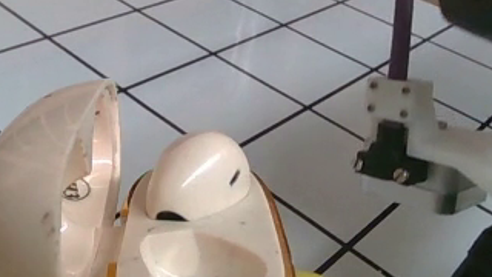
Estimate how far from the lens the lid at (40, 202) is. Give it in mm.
Around 62 mm.

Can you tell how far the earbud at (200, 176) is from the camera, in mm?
Around 87 mm.

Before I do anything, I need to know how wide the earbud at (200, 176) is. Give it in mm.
Around 16 mm.

